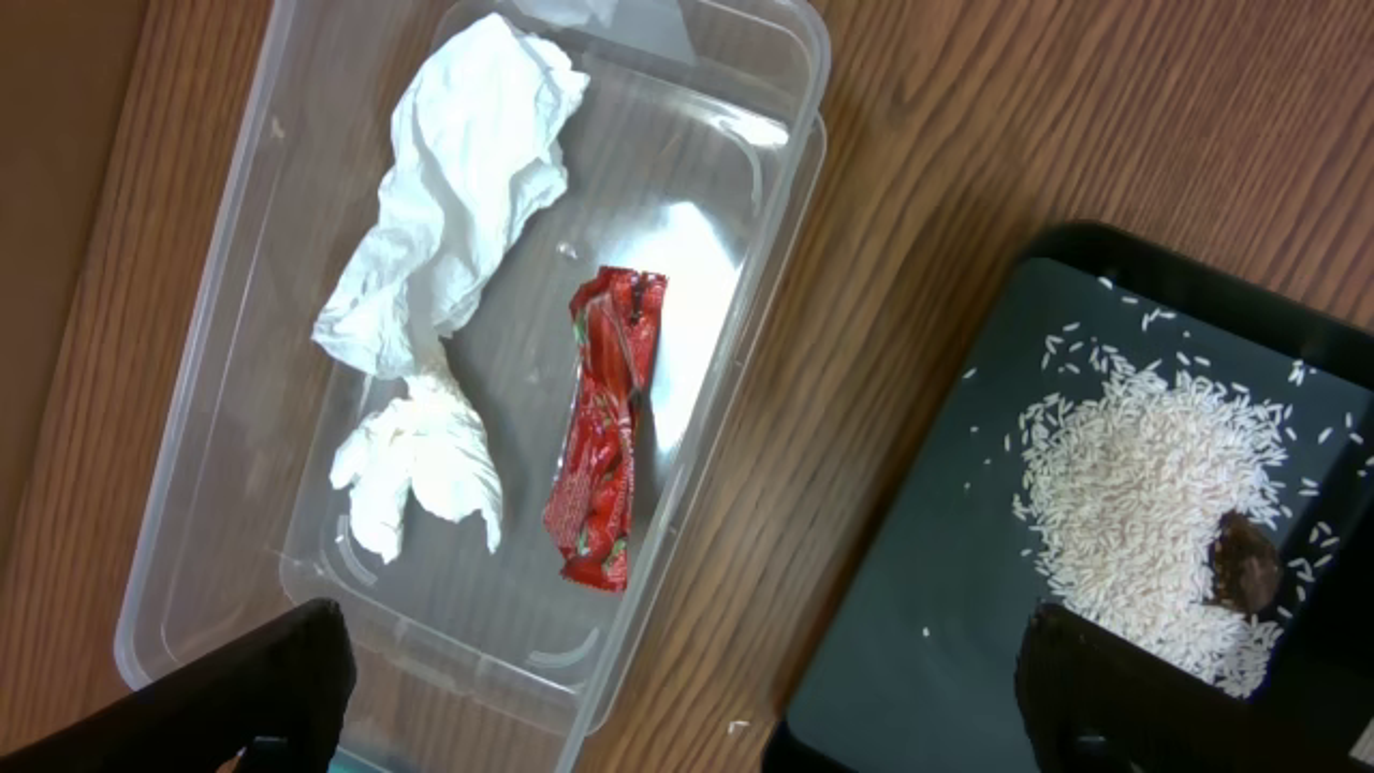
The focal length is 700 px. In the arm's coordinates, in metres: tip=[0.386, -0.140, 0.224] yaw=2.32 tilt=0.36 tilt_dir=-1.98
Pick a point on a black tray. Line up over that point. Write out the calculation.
Black tray: pixel (904, 705)
Going straight down, the gripper lands at: (759, 411)
Error right in the picture: about 0.069 m
Error up in the picture: about -0.135 m
Picture right, in the arm's axes = (cos(yaw), sin(yaw)) = (cos(2.32), sin(2.32)) = (-0.681, 0.732)
Picture up, in the arm's axes = (-sin(yaw), cos(yaw)) = (-0.732, -0.681)
Move = error right * picture right + error up * picture up = 0.069 * (-0.681, 0.732) + (-0.135) * (-0.732, -0.681) = (0.052, 0.142) m
Target = tip + move = (0.386, -0.140) + (0.052, 0.142) = (0.438, 0.002) m
Distance to move = sqrt(0.052^2 + 0.142^2) = 0.151 m
Lined up before moving (within 0.02 m)? 0.151 >= 0.02, so no
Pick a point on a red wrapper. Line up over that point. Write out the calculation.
Red wrapper: pixel (617, 301)
Going straight down, the gripper lands at: (759, 411)
Error right in the picture: about -0.062 m
Error up in the picture: about 0.049 m
Picture right, in the arm's axes = (cos(yaw), sin(yaw)) = (cos(2.32), sin(2.32)) = (-0.681, 0.732)
Picture up, in the arm's axes = (-sin(yaw), cos(yaw)) = (-0.732, -0.681)
Move = error right * picture right + error up * picture up = -0.062 * (-0.681, 0.732) + 0.049 * (-0.732, -0.681) = (0.006, -0.079) m
Target = tip + move = (0.386, -0.140) + (0.006, -0.079) = (0.392, -0.219) m
Distance to move = sqrt(0.006^2 + (-0.079)^2) = 0.079 m
Lined up before moving (within 0.02 m)? 0.079 >= 0.02, so no
